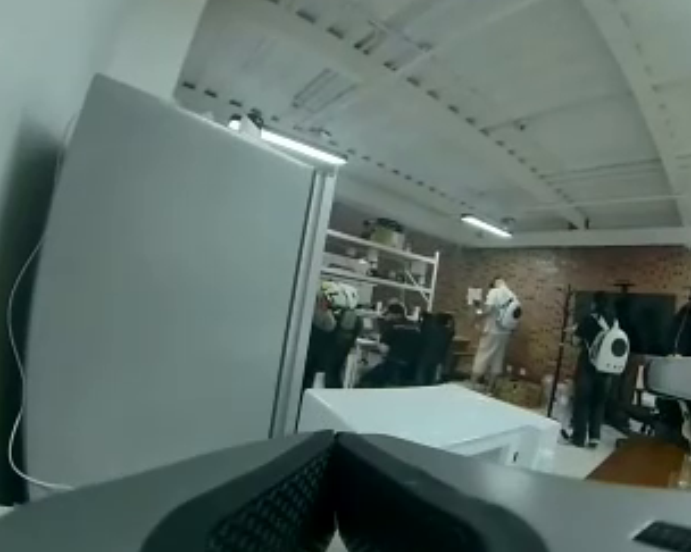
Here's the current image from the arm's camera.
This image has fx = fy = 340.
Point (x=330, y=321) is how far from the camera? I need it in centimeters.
207.3

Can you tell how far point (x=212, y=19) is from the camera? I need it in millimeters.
1876

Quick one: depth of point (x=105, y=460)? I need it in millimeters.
493

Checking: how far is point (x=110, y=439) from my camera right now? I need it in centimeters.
50.0

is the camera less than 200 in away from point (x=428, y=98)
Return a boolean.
true

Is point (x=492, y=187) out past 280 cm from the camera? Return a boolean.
true

